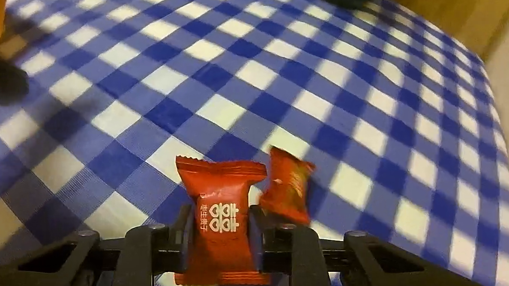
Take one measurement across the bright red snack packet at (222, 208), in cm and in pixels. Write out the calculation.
True size ≈ 5.4 cm
Edge pixels: (222, 162), (222, 284)
Apparent size = 284 - 162 = 122 px
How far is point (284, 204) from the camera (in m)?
0.147
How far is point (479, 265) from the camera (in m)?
0.150
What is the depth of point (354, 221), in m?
0.169
